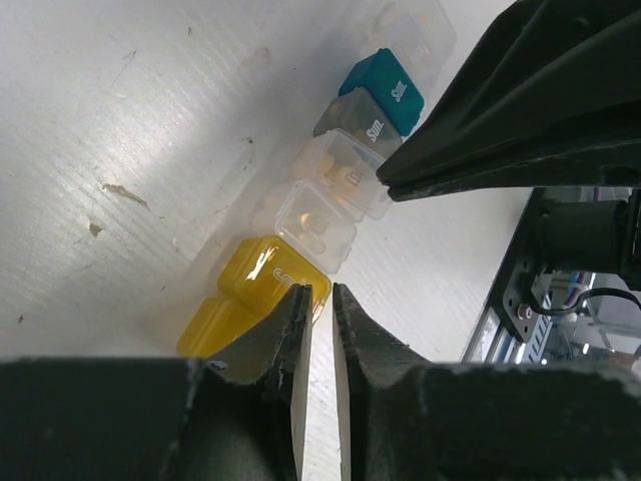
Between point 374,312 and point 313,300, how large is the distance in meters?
0.069

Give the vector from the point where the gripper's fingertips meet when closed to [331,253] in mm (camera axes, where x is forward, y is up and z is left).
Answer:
(23, 14, -4)

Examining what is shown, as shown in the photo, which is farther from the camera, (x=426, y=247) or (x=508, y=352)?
(x=508, y=352)

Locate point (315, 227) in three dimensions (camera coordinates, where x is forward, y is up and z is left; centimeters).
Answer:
(16.8, 0.7, 0.2)

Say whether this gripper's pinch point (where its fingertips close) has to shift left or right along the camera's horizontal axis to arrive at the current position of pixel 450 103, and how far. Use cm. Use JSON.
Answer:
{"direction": "right", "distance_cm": 5.0}

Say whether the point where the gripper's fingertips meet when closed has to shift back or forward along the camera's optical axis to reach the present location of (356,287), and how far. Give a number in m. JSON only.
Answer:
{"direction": "forward", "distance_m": 0.065}

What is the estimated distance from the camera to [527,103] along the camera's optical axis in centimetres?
11.1

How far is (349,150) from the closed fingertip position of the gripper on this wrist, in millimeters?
69

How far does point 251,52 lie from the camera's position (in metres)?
0.172

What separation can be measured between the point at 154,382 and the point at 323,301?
137mm

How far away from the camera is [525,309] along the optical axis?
1.072 feet

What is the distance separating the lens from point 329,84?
20.0 cm

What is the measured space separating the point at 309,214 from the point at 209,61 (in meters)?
0.075

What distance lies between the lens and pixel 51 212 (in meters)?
0.127

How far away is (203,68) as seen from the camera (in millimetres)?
158

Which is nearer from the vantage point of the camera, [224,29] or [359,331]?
[359,331]

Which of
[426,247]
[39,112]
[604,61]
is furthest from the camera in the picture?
[426,247]

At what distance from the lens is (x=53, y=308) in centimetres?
12.7

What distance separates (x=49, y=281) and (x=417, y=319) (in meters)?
0.197

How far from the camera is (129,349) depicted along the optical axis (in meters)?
0.142

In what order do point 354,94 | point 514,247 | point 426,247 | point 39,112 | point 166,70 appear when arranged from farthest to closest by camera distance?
point 514,247, point 426,247, point 354,94, point 166,70, point 39,112

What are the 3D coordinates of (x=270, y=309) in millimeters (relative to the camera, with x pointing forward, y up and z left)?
(150, -25, 19)

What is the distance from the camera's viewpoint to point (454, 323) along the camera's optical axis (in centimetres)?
27.6

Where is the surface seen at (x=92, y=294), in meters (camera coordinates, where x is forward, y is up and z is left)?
(0.135, -0.017, 0.079)

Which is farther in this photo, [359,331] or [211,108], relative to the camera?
[211,108]

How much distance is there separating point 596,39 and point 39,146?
0.526 feet

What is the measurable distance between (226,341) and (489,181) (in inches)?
4.26
